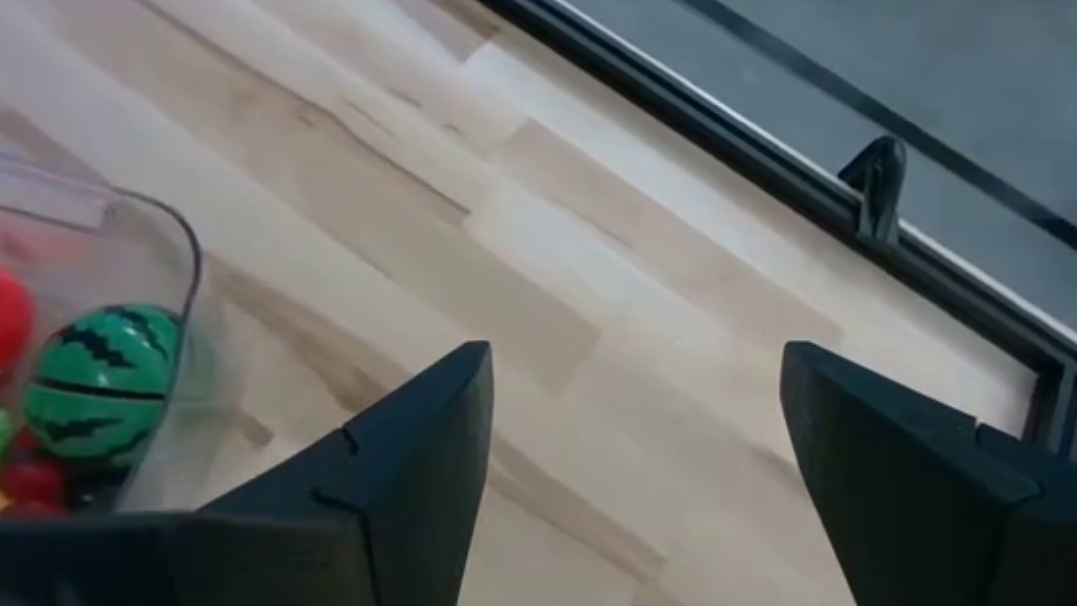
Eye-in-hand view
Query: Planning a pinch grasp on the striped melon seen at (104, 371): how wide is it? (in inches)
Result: about 2.0 inches
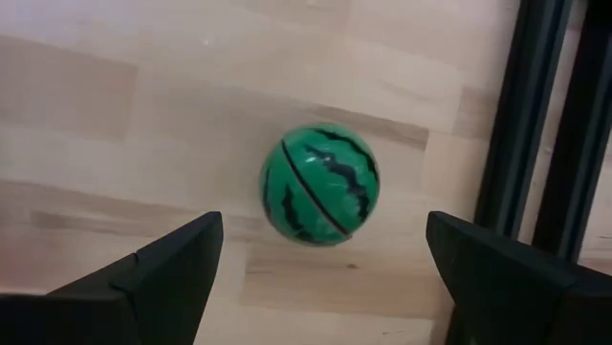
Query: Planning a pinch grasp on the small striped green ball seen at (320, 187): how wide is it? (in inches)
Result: about 2.2 inches
